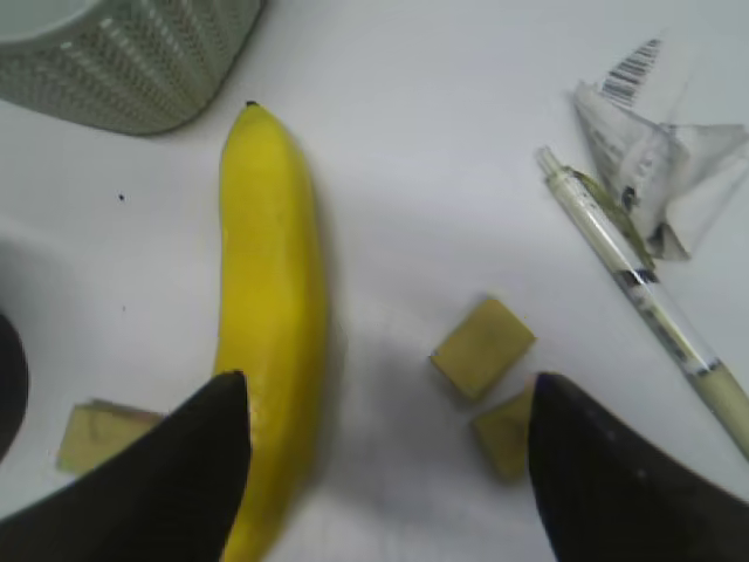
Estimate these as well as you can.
Of the yellow eraser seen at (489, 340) or the yellow banana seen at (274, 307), which one would someone be wrong to call the one on the right in this photo?
A: the yellow eraser
B: the yellow banana
B
Suppose the image is cut down the middle and the two halves trade places. Would the yellow eraser then sit in the right-hand half?
A: yes
B: no
B
